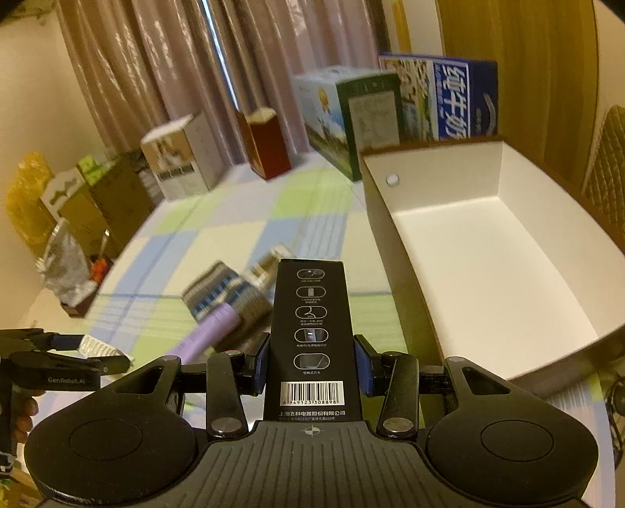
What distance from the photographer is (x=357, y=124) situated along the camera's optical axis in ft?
1.54

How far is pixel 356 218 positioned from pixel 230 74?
48.87 inches

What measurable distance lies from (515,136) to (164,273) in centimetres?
86.4

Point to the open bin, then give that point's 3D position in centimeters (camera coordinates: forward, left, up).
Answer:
(504, 250), at (34.5, -27.0, 2.8)

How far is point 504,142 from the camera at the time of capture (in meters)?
0.35

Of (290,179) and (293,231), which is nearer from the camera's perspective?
(293,231)

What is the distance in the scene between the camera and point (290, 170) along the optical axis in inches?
25.48

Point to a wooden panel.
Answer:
(527, 59)

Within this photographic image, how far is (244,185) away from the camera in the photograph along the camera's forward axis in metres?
0.65

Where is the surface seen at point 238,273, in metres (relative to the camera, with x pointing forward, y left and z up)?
(0.437, 0.111, -0.004)

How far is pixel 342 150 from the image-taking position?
52.3 cm

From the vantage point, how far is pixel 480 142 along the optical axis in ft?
1.18

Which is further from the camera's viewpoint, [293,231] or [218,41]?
[218,41]

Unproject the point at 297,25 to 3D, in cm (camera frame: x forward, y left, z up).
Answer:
(99.1, 6.7, 112.7)

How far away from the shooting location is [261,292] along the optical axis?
38.2cm

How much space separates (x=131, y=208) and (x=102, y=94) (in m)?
0.96

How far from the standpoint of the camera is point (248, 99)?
1.29 meters

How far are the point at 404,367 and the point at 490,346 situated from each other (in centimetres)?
24.6

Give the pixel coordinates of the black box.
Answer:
[311, 336]

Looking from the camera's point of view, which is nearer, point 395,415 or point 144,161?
point 395,415
